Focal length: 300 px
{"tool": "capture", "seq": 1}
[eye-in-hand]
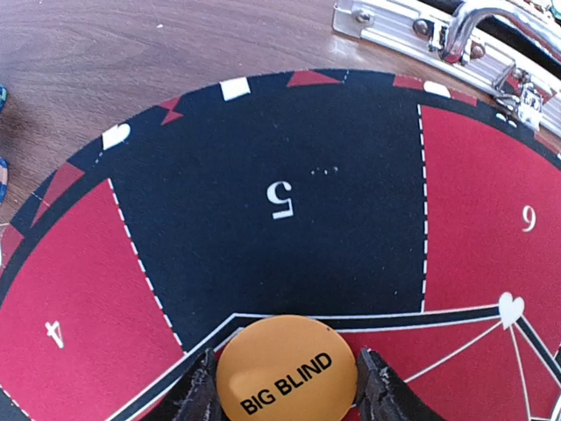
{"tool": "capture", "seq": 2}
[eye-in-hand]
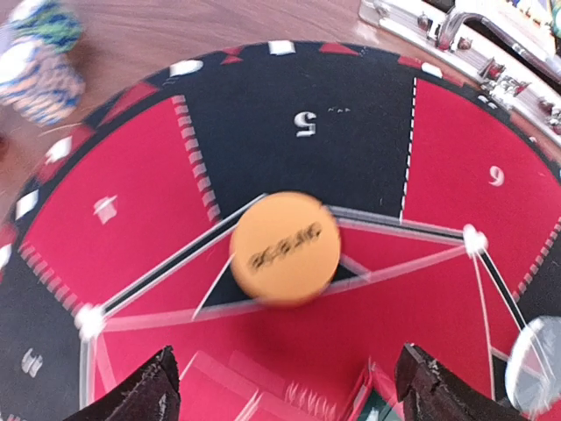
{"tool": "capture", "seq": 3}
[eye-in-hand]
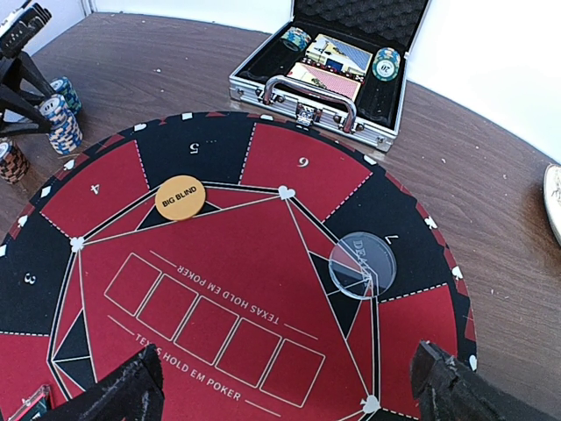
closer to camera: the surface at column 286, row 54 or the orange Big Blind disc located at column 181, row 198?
The orange Big Blind disc located at column 181, row 198

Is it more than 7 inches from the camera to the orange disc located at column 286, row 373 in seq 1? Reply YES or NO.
NO

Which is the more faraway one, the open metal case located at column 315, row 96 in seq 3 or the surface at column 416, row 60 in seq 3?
The surface at column 416, row 60 in seq 3

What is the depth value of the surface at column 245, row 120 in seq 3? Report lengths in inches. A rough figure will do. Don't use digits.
Thirteen inches

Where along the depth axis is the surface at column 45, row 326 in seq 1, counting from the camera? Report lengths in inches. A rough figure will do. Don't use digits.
Four inches

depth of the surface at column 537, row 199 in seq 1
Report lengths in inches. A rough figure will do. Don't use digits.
Four inches

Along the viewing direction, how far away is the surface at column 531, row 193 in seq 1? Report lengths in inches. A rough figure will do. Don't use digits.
Four inches

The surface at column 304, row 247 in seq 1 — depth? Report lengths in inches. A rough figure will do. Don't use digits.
Four inches

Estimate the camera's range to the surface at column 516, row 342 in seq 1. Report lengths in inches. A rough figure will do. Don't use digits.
Four inches

